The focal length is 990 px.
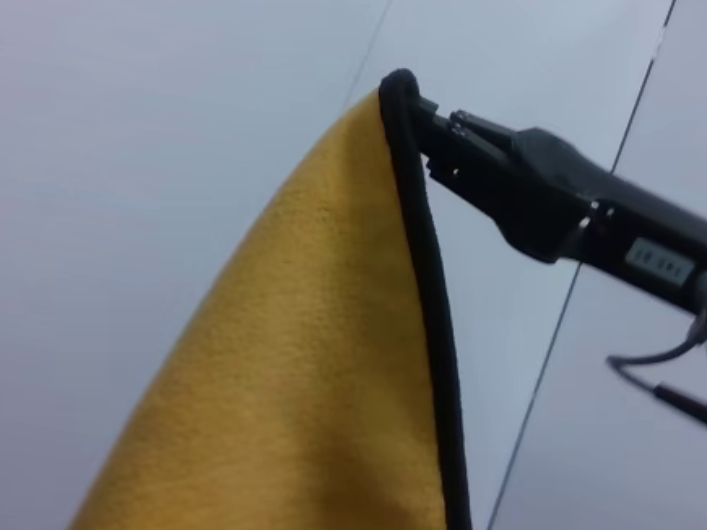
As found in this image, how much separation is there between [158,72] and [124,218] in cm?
9.6

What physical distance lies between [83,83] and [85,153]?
4.1 cm

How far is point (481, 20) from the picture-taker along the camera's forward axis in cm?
85.5

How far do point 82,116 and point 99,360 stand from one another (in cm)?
14.8

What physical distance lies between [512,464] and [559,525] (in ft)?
0.228

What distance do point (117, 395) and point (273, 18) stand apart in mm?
280

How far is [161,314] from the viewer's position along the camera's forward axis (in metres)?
0.638

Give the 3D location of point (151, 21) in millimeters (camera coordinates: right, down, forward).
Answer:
(-126, -152, 623)

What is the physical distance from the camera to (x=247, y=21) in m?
0.677

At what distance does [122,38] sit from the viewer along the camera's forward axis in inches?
23.97

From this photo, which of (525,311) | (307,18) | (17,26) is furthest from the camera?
(525,311)

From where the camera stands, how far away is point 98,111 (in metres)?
0.599

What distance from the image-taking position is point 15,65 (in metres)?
0.561

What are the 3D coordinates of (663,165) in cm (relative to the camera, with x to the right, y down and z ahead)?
(30.8, -9.9, 98.7)

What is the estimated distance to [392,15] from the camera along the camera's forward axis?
2.552 feet

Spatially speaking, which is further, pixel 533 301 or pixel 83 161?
pixel 533 301

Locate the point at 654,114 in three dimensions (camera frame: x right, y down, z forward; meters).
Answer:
(0.306, -0.153, 1.013)

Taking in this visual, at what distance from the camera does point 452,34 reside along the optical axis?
830 mm

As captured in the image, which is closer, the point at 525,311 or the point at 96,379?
the point at 96,379

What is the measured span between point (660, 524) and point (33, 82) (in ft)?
2.051

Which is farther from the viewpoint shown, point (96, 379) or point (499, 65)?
point (499, 65)

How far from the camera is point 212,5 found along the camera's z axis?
0.655m

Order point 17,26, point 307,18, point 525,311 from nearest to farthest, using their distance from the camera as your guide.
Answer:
1. point 17,26
2. point 307,18
3. point 525,311
